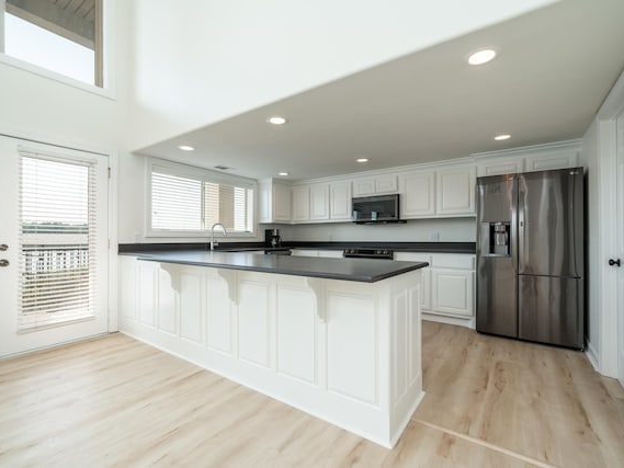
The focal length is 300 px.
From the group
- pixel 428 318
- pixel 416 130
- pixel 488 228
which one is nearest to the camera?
pixel 416 130

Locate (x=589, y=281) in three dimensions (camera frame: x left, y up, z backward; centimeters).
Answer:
(-267, -45, -293)

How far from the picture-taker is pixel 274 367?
6.98 feet

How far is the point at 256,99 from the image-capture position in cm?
236

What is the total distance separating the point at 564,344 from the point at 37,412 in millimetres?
4383

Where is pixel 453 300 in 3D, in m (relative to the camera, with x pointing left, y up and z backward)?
(-1.77, -0.84, -3.80)

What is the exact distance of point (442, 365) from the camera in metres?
2.65

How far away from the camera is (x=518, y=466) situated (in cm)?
147

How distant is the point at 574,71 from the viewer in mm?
1903

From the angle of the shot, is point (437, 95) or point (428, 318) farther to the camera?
point (428, 318)

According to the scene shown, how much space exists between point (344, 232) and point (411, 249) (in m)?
1.54

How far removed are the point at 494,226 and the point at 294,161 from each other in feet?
8.37

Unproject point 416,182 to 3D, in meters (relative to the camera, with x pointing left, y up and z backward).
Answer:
(-1.50, 0.74, -4.37)

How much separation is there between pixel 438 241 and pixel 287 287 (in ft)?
10.5

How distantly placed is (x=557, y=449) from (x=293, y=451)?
4.53 feet

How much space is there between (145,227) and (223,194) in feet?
4.47

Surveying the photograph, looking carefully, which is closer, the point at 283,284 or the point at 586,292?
the point at 283,284

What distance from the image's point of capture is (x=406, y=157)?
3.92 m

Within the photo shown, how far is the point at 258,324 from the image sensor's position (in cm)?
222

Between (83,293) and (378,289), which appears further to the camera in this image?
(83,293)

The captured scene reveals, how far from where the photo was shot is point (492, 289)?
3.40 m

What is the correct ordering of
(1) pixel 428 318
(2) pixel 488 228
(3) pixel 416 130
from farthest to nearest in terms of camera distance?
1. (1) pixel 428 318
2. (2) pixel 488 228
3. (3) pixel 416 130

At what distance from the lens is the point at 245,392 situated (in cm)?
218
